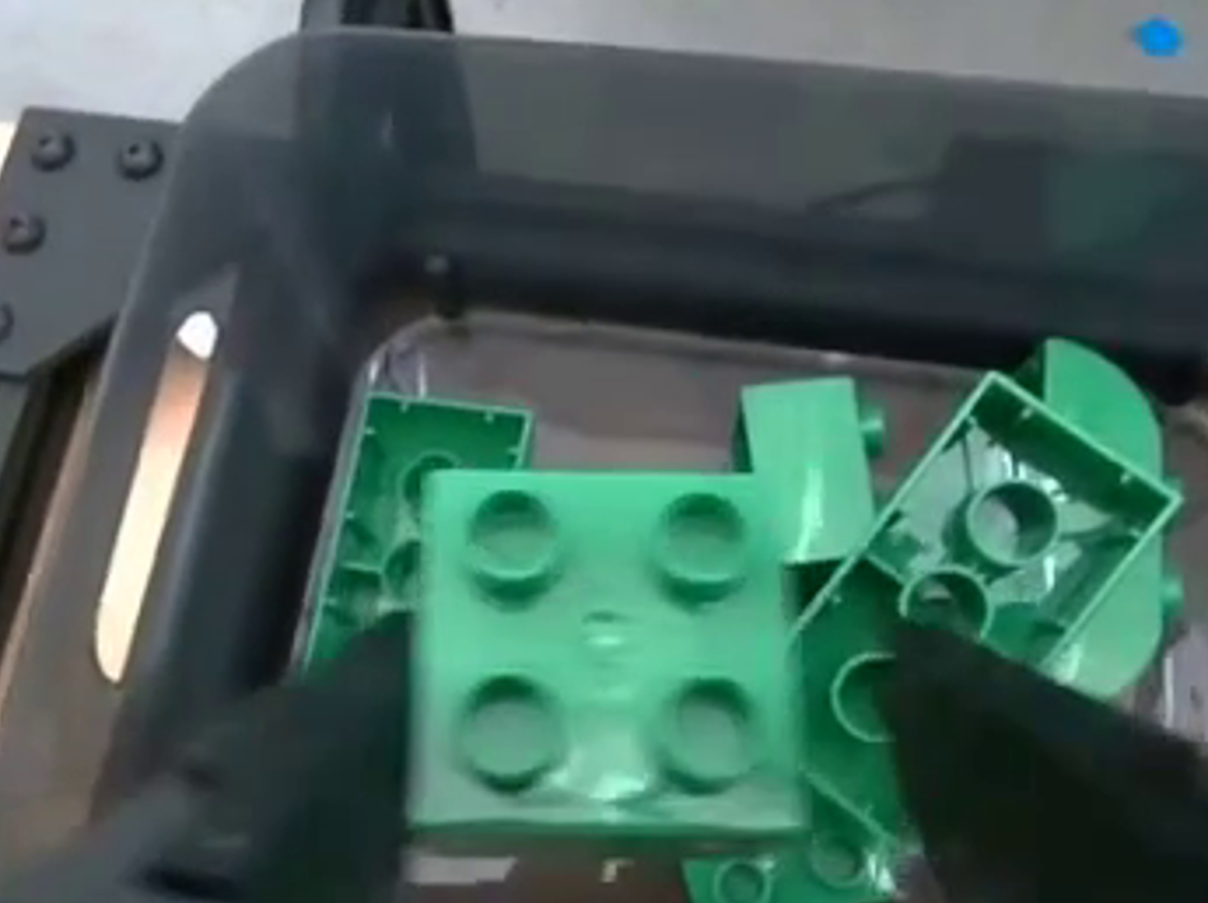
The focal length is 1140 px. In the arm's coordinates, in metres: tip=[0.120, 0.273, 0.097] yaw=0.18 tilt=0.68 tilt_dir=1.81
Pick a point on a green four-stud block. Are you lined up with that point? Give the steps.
Green four-stud block: at (586, 670)
Spot straight below the gripper: (643, 697)
Gap right in the image ≈ -0.006 m
Gap up in the image ≈ 0.003 m
Image right, in the arm's axes = (cos(yaw), sin(yaw)) = (cos(0.18), sin(0.18)) = (0.984, 0.179)
Image up, in the arm's axes = (-sin(yaw), cos(yaw)) = (-0.179, 0.984)
Move = gap right × image right + gap up × image up = -0.006 × (0.984, 0.179) + 0.003 × (-0.179, 0.984) = (-0.006, 0.002) m
Target = tip + move = (0.120, 0.273) + (-0.006, 0.002) = (0.114, 0.275) m
Distance to move = √((-0.006)² + 0.002²) = 0.006 m
Lined up (within 0.02 m)? 0.006 < 0.02, so yes
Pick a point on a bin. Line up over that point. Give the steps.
Bin: at (814, 267)
Spot straight below the gripper: (643, 697)
Gap right in the image ≈ 0.035 m
Gap up in the image ≈ 0.085 m
Image right, in the arm's axes = (cos(yaw), sin(yaw)) = (cos(0.18), sin(0.18)) = (0.984, 0.179)
Image up, in the arm's axes = (-sin(yaw), cos(yaw)) = (-0.179, 0.984)
Move = gap right × image right + gap up × image up = 0.035 × (0.984, 0.179) + 0.085 × (-0.179, 0.984) = (0.019, 0.090) m
Target = tip + move = (0.120, 0.273) + (0.019, 0.090) = (0.139, 0.363) m
Distance to move = √(0.019² + 0.090²) = 0.092 m
Lined up before moving (within 0.02 m)? 0.092 ≥ 0.02, so no
